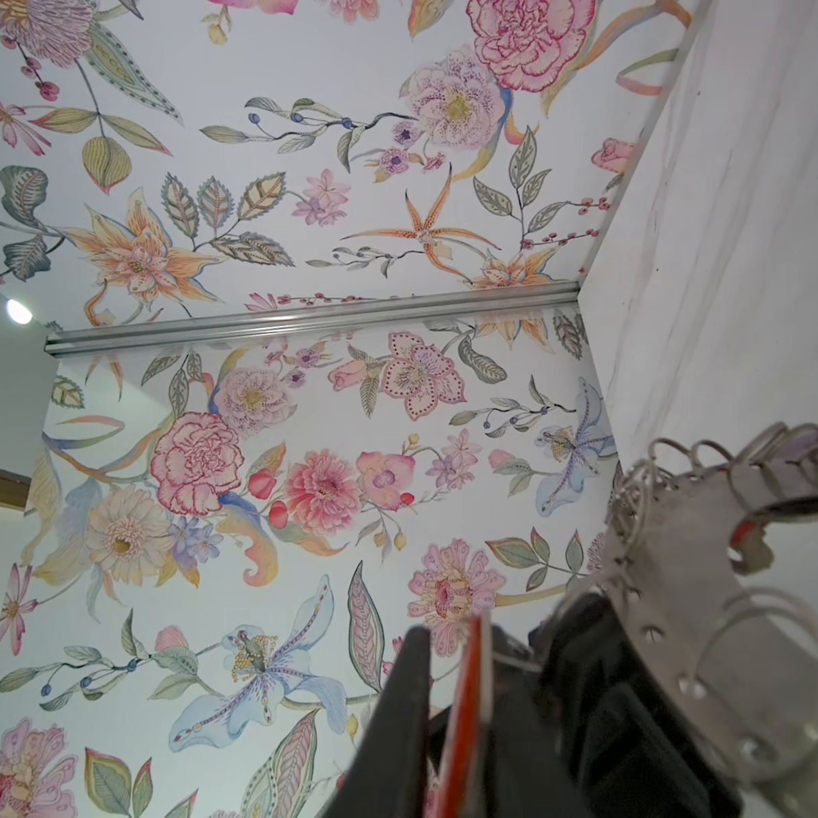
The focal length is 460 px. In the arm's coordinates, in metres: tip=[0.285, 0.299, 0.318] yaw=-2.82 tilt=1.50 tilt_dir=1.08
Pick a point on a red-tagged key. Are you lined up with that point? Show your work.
Red-tagged key: at (473, 673)
Where the gripper would land, going straight down: (549, 635)
Gap right in the image ≈ 0.002 m
Gap up in the image ≈ 0.014 m, after correcting for the viewing angle (in raw pixels, the point is below the landing spot)
Image right, in the arm's axes = (cos(yaw), sin(yaw)) = (cos(-2.82), sin(-2.82)) = (-0.949, -0.316)
Image up, in the arm's axes = (-sin(yaw), cos(yaw)) = (0.316, -0.949)
Move = gap right × image right + gap up × image up = 0.002 × (-0.949, -0.316) + 0.014 × (0.316, -0.949) = (0.003, -0.014) m
Target = tip + move = (0.285, 0.299) + (0.003, -0.014) = (0.288, 0.285) m
Distance to move = √(0.003² + (-0.014)²) = 0.014 m
Lined up (within 0.02 m)? 0.014 < 0.02, so yes
